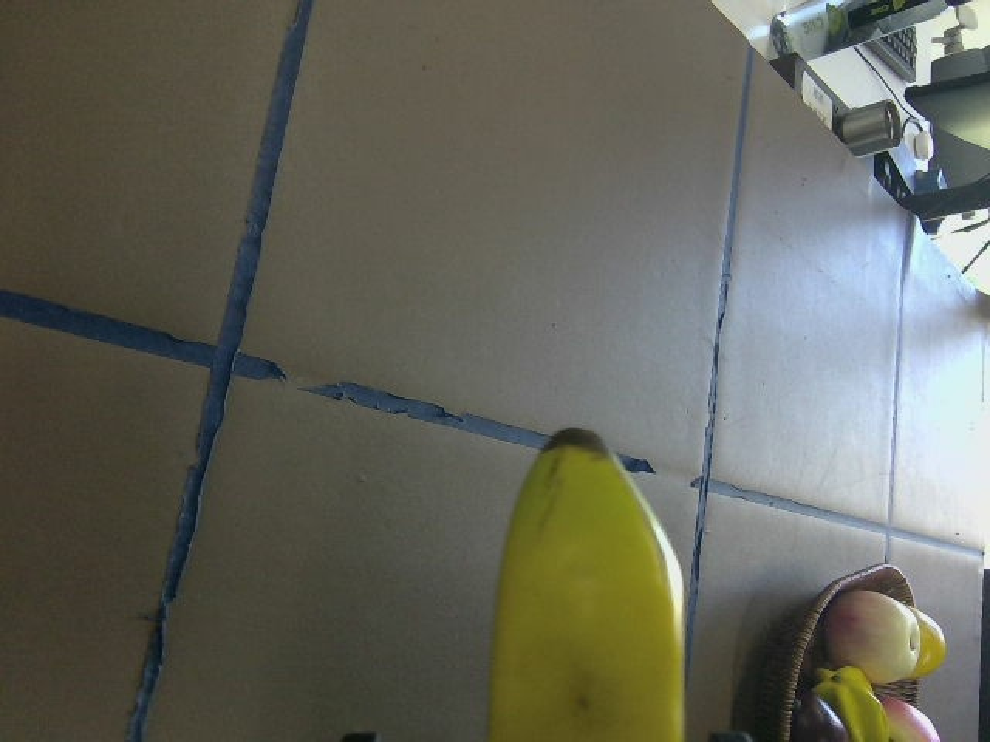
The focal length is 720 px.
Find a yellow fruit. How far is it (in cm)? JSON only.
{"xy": [590, 617], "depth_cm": 12.3}
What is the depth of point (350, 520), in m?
0.36
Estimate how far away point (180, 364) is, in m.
0.30
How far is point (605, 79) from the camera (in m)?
0.51
